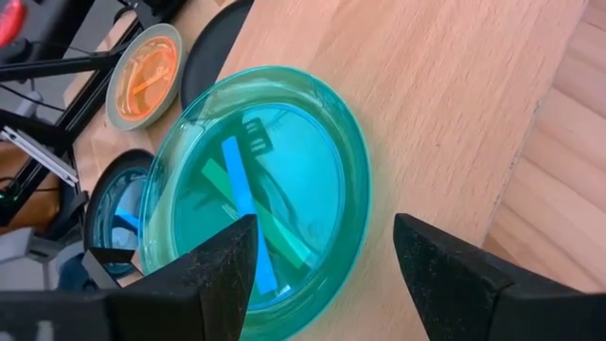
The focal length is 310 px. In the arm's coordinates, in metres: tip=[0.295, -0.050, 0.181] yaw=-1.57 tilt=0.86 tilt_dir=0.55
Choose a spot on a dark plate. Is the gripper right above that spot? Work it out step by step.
Dark plate: at (213, 47)
Where the gripper would land: (374, 240)
Offset right in the image ≈ -0.246 m
Offset up in the image ≈ 0.300 m
Image right, in the arm's axes = (cos(yaw), sin(yaw)) = (cos(-1.57), sin(-1.57)) = (0.001, -1.000)
Image up, in the arm's axes = (-sin(yaw), cos(yaw)) = (1.000, 0.001)
Move = offset right * image right + offset up * image up = -0.246 * (0.001, -1.000) + 0.300 * (1.000, 0.001) = (0.300, 0.246) m
New position = tip + move = (0.295, -0.050) + (0.300, 0.246) = (0.595, 0.196) m
Length of the move = sqrt(0.300^2 + 0.246^2) = 0.388 m
Lined up (within 0.02 m)? 0.388 >= 0.02, so no
